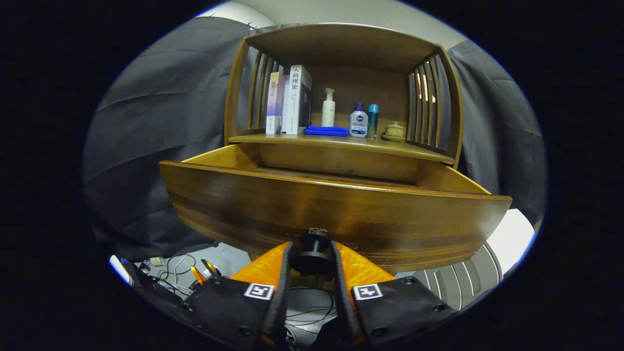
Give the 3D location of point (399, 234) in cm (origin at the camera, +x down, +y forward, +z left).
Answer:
(5.9, 13.4, -8.3)

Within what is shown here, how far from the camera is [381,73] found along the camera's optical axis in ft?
1.502

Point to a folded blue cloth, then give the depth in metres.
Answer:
(326, 130), 0.467 metres

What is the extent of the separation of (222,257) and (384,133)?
1211 millimetres

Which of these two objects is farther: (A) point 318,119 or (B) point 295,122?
(A) point 318,119

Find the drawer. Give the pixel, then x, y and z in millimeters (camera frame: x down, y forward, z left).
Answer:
(336, 214), at (33, 136, -19)

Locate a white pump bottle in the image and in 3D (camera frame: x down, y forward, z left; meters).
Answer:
(329, 107), at (-0.295, 0.495, -0.049)

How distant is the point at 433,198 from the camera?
112 millimetres

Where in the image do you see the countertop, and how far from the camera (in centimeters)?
(341, 142), 29.4 centimeters

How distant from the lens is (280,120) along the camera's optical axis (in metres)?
0.461

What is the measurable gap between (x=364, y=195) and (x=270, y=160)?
1.277 feet

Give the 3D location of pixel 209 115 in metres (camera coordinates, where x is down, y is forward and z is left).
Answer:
(-0.440, 0.698, 0.612)

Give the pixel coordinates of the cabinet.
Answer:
[341, 44]

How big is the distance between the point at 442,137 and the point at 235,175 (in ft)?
1.498

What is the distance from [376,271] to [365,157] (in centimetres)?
36.1

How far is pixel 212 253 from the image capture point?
2.709 feet

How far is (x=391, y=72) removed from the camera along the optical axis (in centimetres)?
44.3

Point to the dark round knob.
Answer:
[314, 251]

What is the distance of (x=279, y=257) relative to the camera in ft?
0.350

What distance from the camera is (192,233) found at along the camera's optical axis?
805mm

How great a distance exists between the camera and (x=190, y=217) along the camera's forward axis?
19.5 cm

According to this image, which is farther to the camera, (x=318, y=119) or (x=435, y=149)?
(x=318, y=119)
